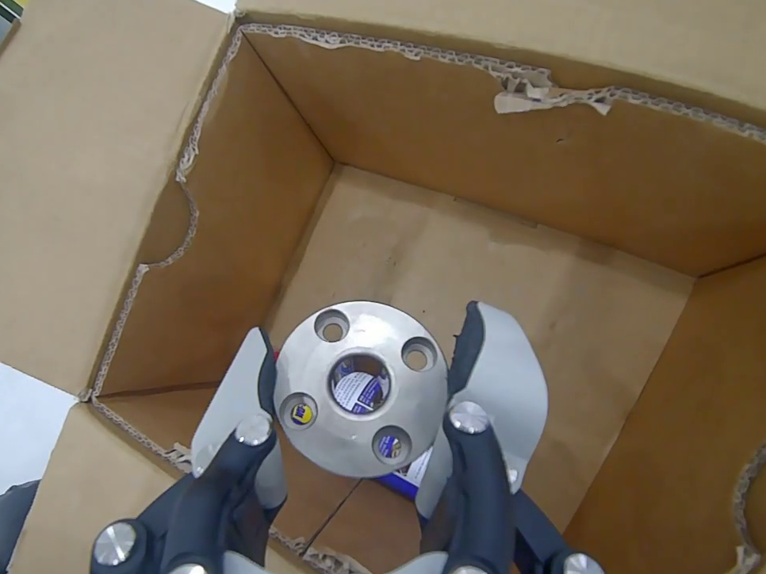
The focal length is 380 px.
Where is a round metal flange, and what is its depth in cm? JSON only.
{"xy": [368, 352], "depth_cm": 11.7}
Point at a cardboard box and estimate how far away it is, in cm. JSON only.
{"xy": [614, 139], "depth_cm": 15.6}
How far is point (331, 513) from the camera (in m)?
0.205
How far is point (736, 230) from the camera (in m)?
0.173
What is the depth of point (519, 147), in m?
0.196
